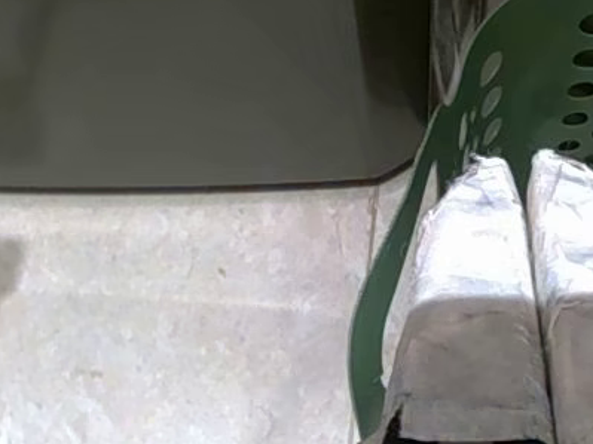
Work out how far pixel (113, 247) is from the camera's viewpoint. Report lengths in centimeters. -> 81.2 centimeters
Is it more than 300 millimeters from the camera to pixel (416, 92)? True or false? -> true
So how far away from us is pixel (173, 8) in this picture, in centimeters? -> 59.9 centimeters
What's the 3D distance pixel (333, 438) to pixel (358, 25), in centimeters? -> 31.0 centimeters
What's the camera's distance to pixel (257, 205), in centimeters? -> 81.1 centimeters
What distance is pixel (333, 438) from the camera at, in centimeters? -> 72.4 centimeters
